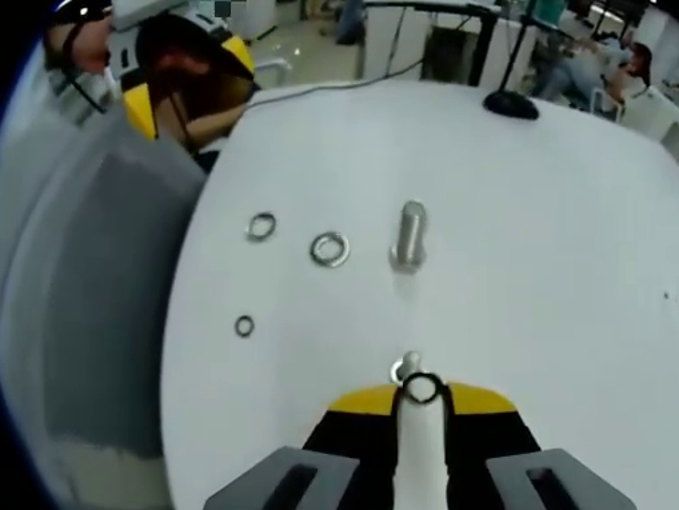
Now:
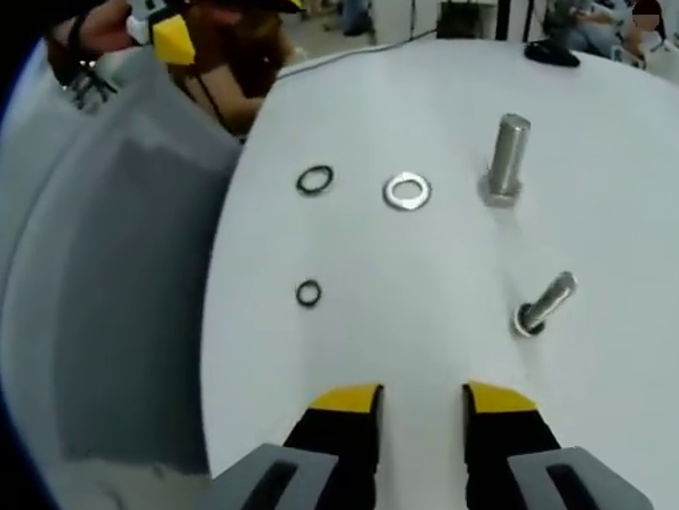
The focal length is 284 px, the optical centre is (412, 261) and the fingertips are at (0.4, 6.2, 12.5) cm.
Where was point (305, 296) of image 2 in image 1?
[242, 328]
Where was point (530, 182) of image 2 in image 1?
[439, 249]
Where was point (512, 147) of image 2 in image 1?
[413, 230]
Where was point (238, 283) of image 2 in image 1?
[193, 309]
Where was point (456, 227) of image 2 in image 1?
[363, 287]
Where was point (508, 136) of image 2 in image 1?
[409, 222]
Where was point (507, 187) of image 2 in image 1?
[412, 257]
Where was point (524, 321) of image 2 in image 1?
[397, 375]
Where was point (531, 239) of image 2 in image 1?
[423, 305]
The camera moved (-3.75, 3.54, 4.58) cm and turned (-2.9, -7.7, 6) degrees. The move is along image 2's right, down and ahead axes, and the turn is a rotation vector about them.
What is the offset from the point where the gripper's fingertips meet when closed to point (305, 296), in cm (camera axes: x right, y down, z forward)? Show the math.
In image 1: (242, 328)
Lens distortion: too large to triangulate
Depth ≈ 17.2 cm
Right of the camera ≈ -6.8 cm
Down from the camera ≈ 2.2 cm
From the fingertips = (right, down, depth) - fingertips = (-6.8, 2.2, 17.2) - (0.4, 6.2, 12.5) = (-7.2, -4.0, 4.7) cm
Between the fingers? no
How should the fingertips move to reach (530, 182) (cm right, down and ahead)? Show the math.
In image 1: (439, 249)
Lens distortion: too large to triangulate
Depth ≈ 21.1 cm
Right of the camera ≈ 9.6 cm
Down from the camera ≈ -6.5 cm
From the fingertips = (right, down, depth) - fingertips = (9.6, -6.5, 21.1) - (0.4, 6.2, 12.5) = (9.2, -12.7, 8.6) cm
Between the fingers? no
